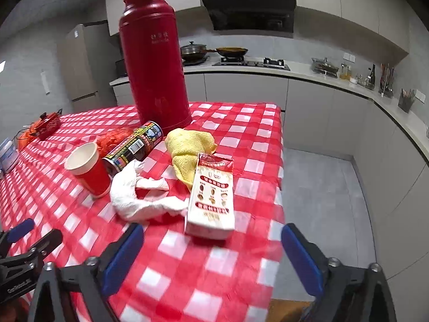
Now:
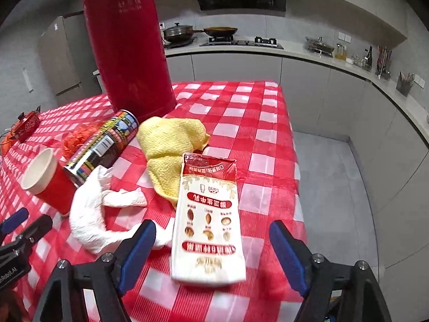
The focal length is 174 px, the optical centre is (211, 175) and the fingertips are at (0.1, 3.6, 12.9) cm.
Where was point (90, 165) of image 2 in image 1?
[125, 159]
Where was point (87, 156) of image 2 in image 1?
[123, 152]
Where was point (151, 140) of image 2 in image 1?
[176, 143]
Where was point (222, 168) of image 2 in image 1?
[224, 164]
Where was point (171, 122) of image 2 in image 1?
[190, 133]
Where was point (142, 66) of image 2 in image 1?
[167, 88]
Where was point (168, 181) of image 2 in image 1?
[187, 172]
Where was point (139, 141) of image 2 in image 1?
[167, 144]
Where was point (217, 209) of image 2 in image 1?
[219, 188]
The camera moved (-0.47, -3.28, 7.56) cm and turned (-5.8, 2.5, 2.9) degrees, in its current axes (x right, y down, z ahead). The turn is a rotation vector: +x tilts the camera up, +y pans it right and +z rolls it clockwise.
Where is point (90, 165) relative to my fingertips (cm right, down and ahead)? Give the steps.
Match in image 1: (125, 159)
Lens distortion: too large to triangulate
Depth by eye ≈ 18.2 cm
Right of the camera ≈ -15.4 cm
Down from the camera ≈ -1.2 cm
From the fingertips = (right, down, depth) - fingertips = (-15.4, -1.2, 18.2) - (0.1, 3.6, 12.9) = (-15.5, -4.8, 5.3) cm
If I closed now, would that point be between the fingertips? no
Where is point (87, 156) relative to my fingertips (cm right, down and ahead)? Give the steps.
Match in image 1: (123, 152)
Lens distortion: too large to triangulate
Depth by eye ≈ 18.1 cm
Right of the camera ≈ -16.0 cm
Down from the camera ≈ -2.4 cm
From the fingertips = (right, down, depth) - fingertips = (-16.0, -2.4, 18.1) - (0.1, 3.6, 12.9) = (-16.1, -6.0, 5.2) cm
If I closed now, would that point be between the fingertips? no
